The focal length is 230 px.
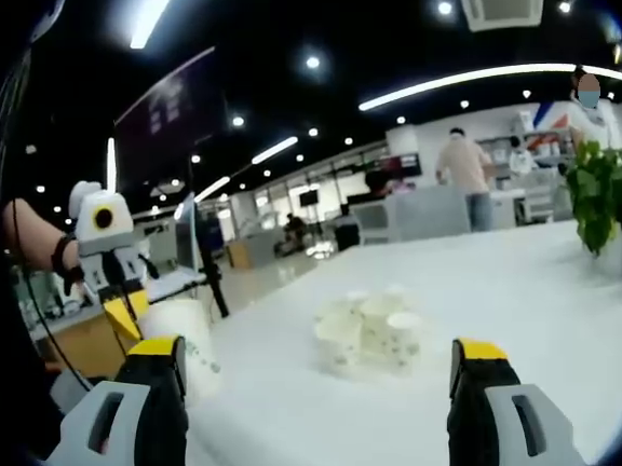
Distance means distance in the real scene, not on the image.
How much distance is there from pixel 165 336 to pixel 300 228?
5.33m

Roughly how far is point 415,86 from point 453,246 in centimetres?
314.3

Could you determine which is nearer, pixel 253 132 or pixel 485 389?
pixel 485 389

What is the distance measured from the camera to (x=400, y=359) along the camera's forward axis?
0.27 metres

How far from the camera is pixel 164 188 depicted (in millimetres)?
4550

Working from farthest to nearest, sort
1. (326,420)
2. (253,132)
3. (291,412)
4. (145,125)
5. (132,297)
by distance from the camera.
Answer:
(253,132), (145,125), (291,412), (326,420), (132,297)

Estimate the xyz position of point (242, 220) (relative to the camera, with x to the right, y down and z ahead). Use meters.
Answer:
(-1.693, -0.313, 5.502)

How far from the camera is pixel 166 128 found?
57.7cm

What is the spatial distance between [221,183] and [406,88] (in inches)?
175.83

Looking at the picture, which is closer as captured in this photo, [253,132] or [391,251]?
[391,251]

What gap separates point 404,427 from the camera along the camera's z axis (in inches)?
6.80

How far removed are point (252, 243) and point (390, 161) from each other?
137.53 inches

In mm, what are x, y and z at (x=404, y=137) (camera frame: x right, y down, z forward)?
(2106, -2192, 4597)

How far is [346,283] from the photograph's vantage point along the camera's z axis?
744mm

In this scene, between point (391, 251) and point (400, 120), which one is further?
point (400, 120)

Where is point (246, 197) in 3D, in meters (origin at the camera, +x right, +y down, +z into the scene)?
(-1.620, -0.891, 5.599)

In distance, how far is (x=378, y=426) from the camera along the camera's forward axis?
7.39 inches

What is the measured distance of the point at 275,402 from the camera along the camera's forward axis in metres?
0.27

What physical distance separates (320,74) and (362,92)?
0.94 metres

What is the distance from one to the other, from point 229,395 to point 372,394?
9.09 inches

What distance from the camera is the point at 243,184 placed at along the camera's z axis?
5516 mm

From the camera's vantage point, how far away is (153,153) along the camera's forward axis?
1.982 feet

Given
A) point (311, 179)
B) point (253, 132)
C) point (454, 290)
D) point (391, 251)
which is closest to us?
point (454, 290)
